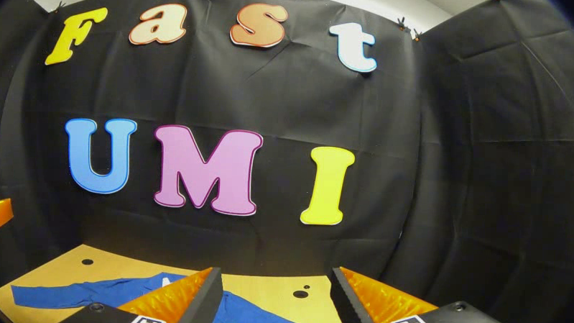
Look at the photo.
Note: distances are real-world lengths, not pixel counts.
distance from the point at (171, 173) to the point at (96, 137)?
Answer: 34.2 centimetres
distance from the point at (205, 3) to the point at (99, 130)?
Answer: 67.5 centimetres
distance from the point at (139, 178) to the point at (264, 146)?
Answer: 44.8 centimetres
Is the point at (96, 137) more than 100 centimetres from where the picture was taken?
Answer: no
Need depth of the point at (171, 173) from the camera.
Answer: 67.5 centimetres
